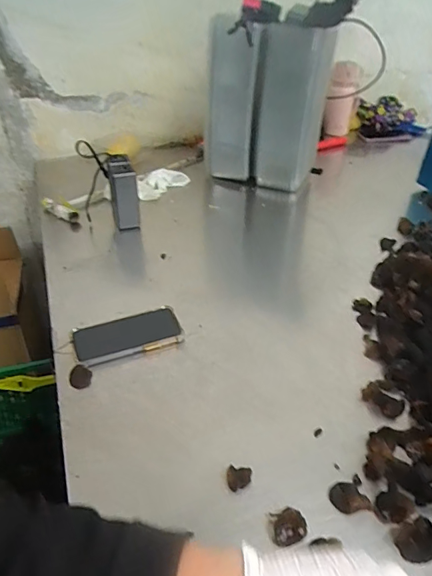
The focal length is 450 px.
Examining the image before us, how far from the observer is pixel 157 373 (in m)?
0.643

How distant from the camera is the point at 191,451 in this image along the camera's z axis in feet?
1.815

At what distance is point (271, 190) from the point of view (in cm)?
115.5

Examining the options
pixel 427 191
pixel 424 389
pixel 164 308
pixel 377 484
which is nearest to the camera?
pixel 377 484

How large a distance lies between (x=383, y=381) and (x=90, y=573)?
46.9cm

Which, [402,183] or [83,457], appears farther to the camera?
[402,183]

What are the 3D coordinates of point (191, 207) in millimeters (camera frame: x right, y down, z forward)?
(-61, -202, 1117)

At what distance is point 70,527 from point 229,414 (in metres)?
0.293

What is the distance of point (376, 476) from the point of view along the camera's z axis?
52.8 centimetres

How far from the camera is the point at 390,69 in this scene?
1.519 metres

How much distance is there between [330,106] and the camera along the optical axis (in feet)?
4.473

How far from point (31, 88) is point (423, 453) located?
1242mm

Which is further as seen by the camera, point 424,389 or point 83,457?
point 424,389

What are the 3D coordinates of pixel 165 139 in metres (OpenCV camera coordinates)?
(-0.171, -0.498, 1.496)

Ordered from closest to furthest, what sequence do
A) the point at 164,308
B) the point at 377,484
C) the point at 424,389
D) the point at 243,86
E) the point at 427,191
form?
1. the point at 377,484
2. the point at 424,389
3. the point at 164,308
4. the point at 243,86
5. the point at 427,191

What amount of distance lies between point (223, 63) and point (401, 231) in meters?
0.555

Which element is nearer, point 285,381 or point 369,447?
point 369,447

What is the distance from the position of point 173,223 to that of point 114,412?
57.0cm

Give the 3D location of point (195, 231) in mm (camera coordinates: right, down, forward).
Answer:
(-49, -138, 1080)

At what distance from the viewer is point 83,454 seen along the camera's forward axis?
1.785ft

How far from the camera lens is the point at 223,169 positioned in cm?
117.0

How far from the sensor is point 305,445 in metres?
0.558

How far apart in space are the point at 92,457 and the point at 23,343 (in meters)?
1.205
